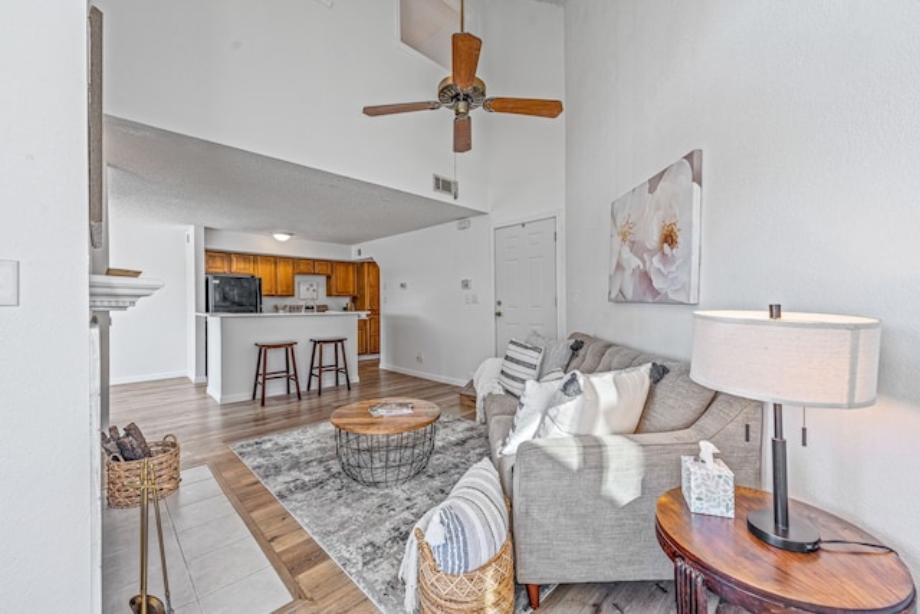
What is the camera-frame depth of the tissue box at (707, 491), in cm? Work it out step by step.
Edge pixels: (716, 459), (716, 517)
Real size across the line of sight: about 16.6 cm
Size in the image = 517 - 459 = 58 px
Focal length: about 380 px
Distance from the camera = focal length * real size / size in the image = 380 * 16.6 / 58 = 108.8 cm
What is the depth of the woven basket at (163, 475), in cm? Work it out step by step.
Edge pixels: (104, 471), (180, 471)
Real size across the line of sight: about 24.7 cm
Size in the image = 180 - 104 = 76 px
Distance from the camera = focal length * real size / size in the image = 380 * 24.7 / 76 = 123.5 cm
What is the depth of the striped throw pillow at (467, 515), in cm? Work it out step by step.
Edge pixels: (501, 485), (437, 565)
Real size across the line of sight: about 34.4 cm
Size in the image = sqrt((501 - 437)^2 + (565 - 485)^2) = 102 px
Distance from the camera = focal length * real size / size in the image = 380 * 34.4 / 102 = 128.2 cm
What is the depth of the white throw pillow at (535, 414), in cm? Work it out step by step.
Edge pixels: (551, 373), (509, 455)
Real size across the line of sight: about 41.4 cm
Size in the image = sqrt((551 - 509)^2 + (455 - 373)^2) = 92 px
Distance from the camera = focal length * real size / size in the image = 380 * 41.4 / 92 = 171.0 cm
